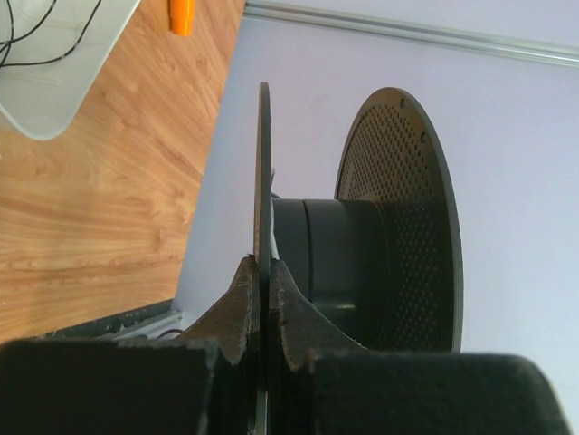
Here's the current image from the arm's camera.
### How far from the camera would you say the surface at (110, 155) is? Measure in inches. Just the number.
17.6

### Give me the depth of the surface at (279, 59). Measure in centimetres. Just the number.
92.3

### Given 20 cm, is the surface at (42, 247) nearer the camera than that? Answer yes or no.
No.

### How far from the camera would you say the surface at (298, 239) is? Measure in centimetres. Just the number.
18.4

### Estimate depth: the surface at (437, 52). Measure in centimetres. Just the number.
90.6

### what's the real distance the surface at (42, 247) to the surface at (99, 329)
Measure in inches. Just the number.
7.9

